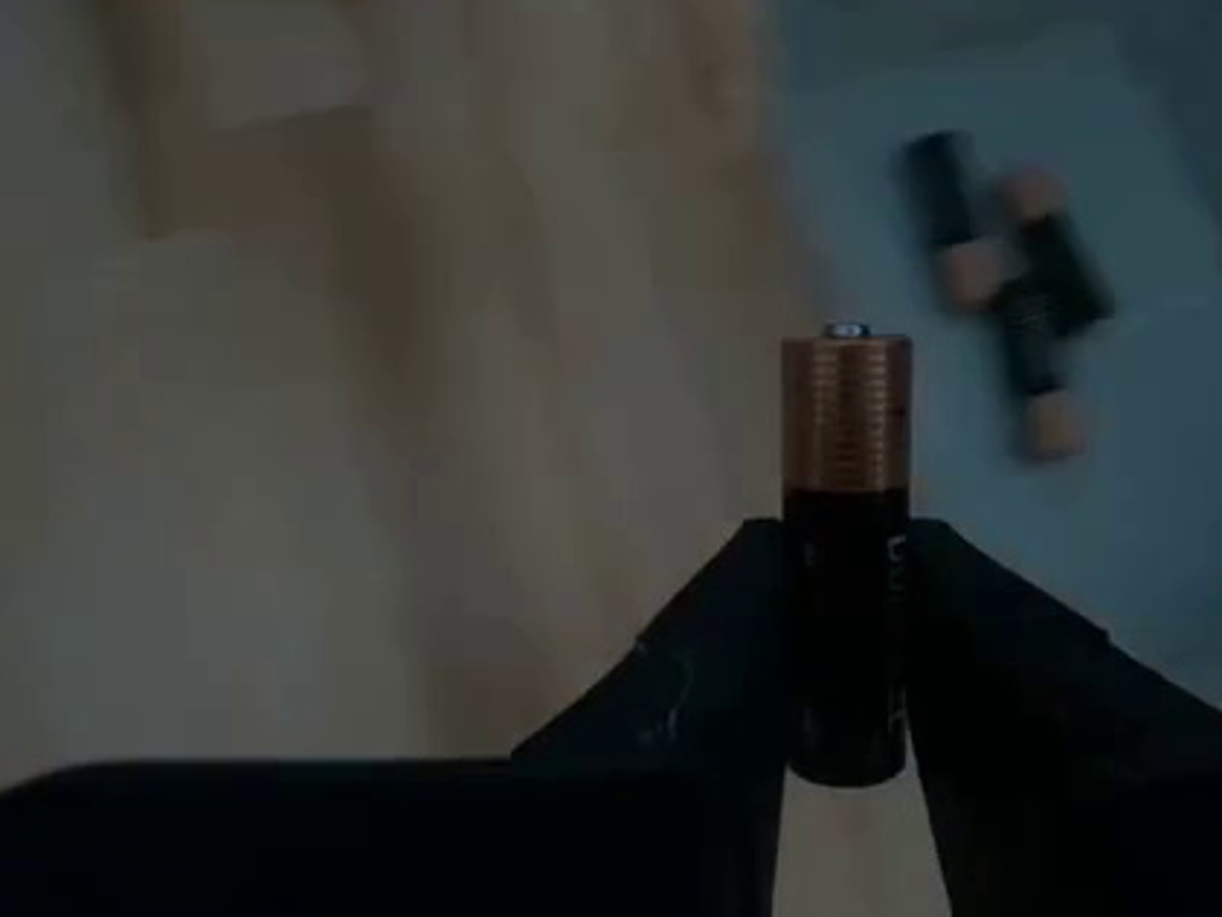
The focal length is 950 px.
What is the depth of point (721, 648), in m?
0.072
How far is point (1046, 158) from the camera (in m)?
0.271
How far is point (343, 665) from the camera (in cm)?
22.4
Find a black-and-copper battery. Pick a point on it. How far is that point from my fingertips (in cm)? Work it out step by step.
Where the fingertips would meet: at (839, 563), depth: about 10.9 cm
Black-and-copper battery: at (846, 541), depth: about 9.6 cm
Ahead = object depth - fingertip depth = 9.6 - 10.9 = -1.3 cm
Right of the fingertips: about -0.1 cm
Down from the fingertips: about -0.4 cm
Total distance = sqrt(ahead^2 + right^2 + down^2) = sqrt((-1.3)^2 + (-0.1)^2 + (-0.4)^2) = 1.4 cm
